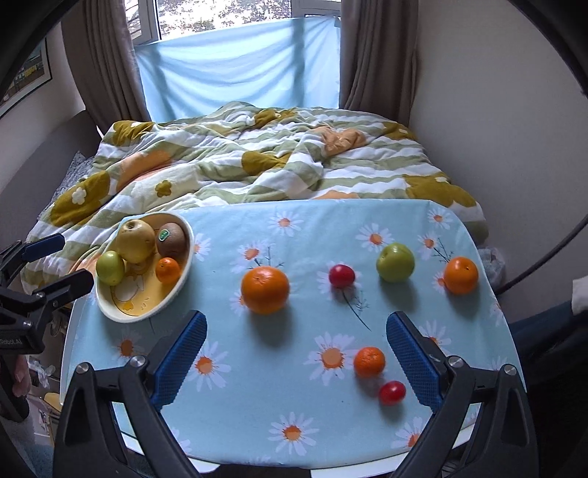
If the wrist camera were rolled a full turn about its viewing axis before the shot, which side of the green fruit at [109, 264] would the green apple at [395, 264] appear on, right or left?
right
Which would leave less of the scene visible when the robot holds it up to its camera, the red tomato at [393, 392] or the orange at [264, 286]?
the orange
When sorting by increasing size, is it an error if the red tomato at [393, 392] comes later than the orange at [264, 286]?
yes
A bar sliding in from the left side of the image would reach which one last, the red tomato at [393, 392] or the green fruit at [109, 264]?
the red tomato
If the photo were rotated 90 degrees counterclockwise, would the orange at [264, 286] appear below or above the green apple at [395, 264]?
below
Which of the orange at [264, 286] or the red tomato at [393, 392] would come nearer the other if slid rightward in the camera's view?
the orange
